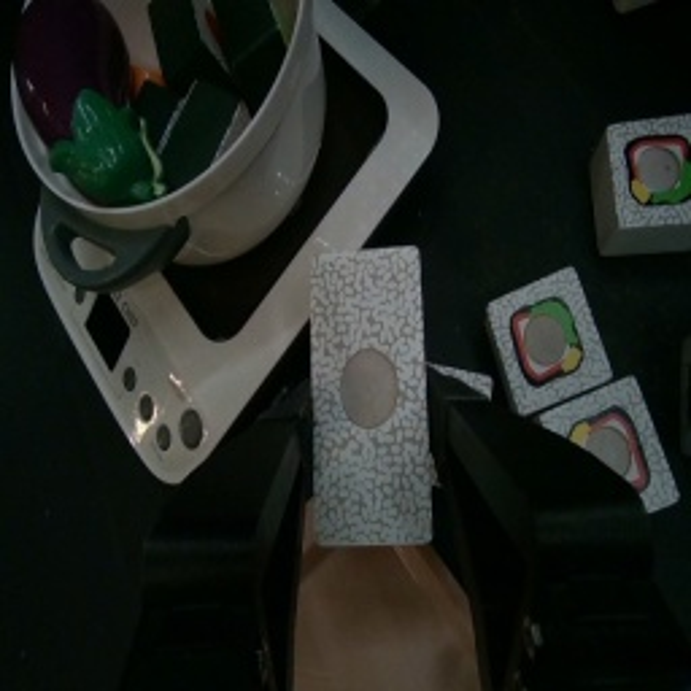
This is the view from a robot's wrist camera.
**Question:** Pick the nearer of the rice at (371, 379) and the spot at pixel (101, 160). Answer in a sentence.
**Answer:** Checking the rice at (371, 379) against the spot at pixel (101, 160), the one with less depth is the rice at (371, 379).

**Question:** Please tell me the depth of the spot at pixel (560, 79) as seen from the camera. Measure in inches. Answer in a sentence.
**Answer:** The spot at pixel (560, 79) sits 8 inches from the camera.

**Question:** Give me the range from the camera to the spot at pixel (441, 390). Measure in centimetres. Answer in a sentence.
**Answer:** From where the picture was taken, the spot at pixel (441, 390) is about 12 centimetres away.

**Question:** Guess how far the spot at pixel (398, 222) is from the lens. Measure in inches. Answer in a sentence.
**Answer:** The camera sees the spot at pixel (398, 222) at a depth of 8 inches.

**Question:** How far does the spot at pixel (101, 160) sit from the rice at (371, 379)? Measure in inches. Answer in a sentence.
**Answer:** A straight line from the rice at (371, 379) to the spot at pixel (101, 160) would be 4 inches long.

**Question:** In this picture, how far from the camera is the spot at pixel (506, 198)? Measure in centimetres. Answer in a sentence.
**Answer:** The z-distance from the camera to the spot at pixel (506, 198) is 21 centimetres.

